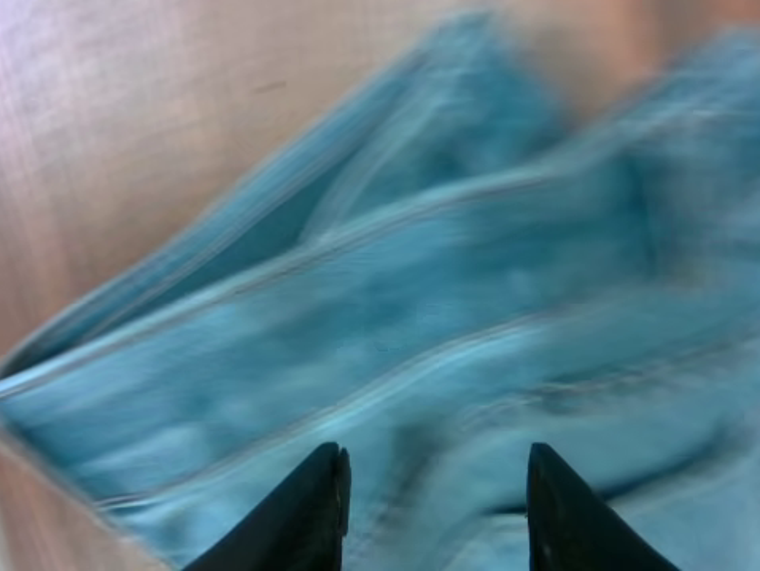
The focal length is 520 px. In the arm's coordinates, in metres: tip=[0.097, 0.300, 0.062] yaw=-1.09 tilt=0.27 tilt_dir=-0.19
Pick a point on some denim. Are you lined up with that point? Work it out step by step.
Denim: at (482, 282)
Going straight down, the gripper lands at: (397, 333)
Offset right in the picture ≈ 0.028 m
Offset up in the picture ≈ 0.016 m
Picture right, in the arm's axes = (cos(yaw), sin(yaw)) = (cos(-1.09), sin(-1.09)) = (0.462, -0.887)
Picture up, in the arm's axes = (-sin(yaw), cos(yaw)) = (0.887, 0.462)
Move = offset right * picture right + offset up * picture up = 0.028 * (0.462, -0.887) + 0.016 * (0.887, 0.462) = (0.027, -0.017) m
Target = tip + move = (0.097, 0.300) + (0.027, -0.017) = (0.124, 0.283) m
Length of the move = sqrt(0.027^2 + (-0.017)^2) = 0.032 m
Lined up (within 0.02 m)? 0.032 >= 0.02, so no
